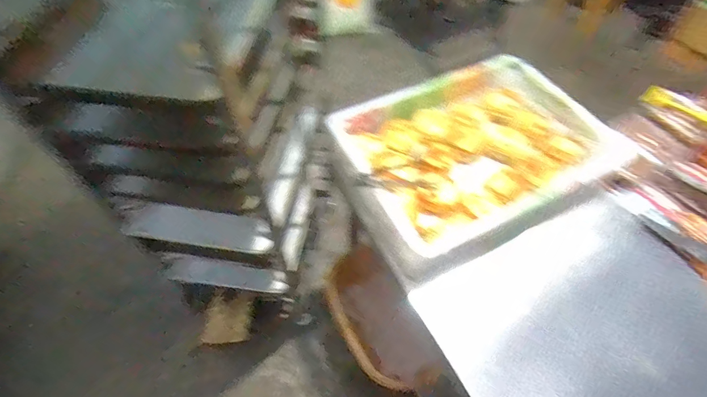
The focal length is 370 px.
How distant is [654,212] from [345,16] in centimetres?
191.1

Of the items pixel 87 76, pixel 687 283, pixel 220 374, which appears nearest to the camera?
pixel 87 76

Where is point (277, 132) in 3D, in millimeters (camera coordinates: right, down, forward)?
(-235, -203, 1140)

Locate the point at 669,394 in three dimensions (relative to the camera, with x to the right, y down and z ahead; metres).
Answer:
(0.857, 0.532, 0.997)

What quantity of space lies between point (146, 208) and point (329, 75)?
1791 millimetres

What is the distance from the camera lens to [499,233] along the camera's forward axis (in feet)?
2.503

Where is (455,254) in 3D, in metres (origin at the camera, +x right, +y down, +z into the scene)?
(0.203, 0.111, 0.728)

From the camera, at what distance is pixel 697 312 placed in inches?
34.91

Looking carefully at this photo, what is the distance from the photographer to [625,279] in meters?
0.975

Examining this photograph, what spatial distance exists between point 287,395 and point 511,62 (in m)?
1.391

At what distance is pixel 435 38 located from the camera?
7.755 feet

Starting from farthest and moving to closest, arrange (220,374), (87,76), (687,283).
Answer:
(220,374), (687,283), (87,76)

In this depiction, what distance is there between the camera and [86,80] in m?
0.766

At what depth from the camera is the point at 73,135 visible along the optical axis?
2.140ft

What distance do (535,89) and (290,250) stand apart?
97.4 centimetres

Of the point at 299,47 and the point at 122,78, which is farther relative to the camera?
the point at 299,47

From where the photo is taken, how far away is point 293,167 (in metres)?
1.250

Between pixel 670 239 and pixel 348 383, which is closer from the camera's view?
pixel 670 239

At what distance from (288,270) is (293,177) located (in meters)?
0.381

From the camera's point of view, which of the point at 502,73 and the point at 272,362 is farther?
the point at 272,362

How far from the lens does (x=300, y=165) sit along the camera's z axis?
1.264 m

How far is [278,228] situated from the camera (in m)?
1.333

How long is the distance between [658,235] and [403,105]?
0.716 metres
